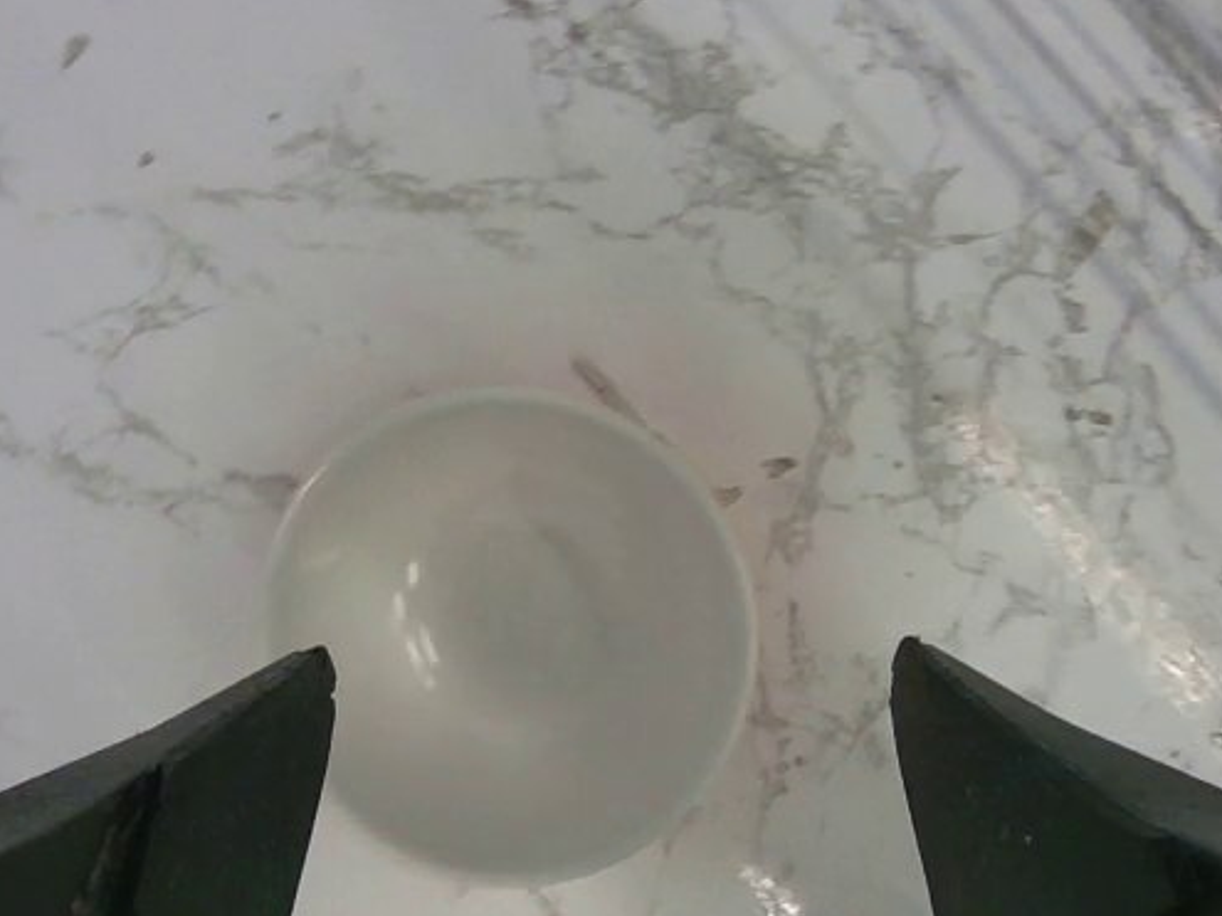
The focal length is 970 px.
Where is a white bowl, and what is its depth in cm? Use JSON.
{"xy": [522, 586], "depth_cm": 27.0}
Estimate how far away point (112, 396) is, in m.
0.282
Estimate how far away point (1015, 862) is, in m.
0.103
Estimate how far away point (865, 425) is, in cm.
27.3
